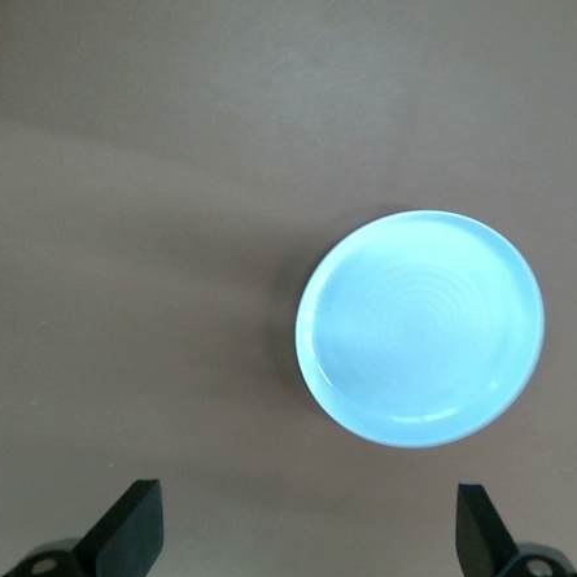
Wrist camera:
Cam view up-or-down from the tool axis for the pale blue plate at (x=422, y=327):
up
gripper approach offset of the pale blue plate at (x=422, y=327):
23 cm
